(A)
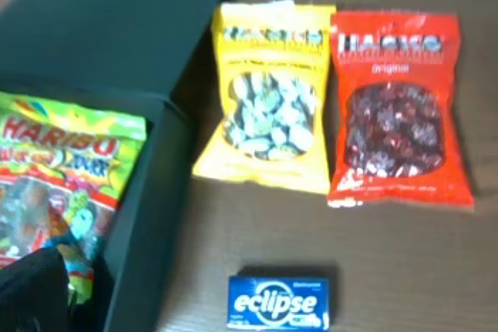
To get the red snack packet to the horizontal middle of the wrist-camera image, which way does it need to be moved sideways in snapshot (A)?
Left
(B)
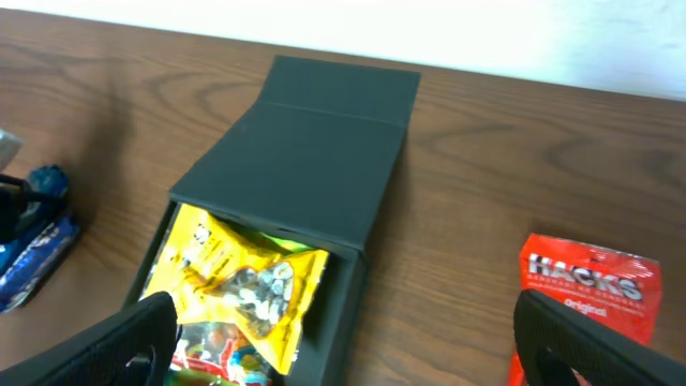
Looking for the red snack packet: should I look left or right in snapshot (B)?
Right
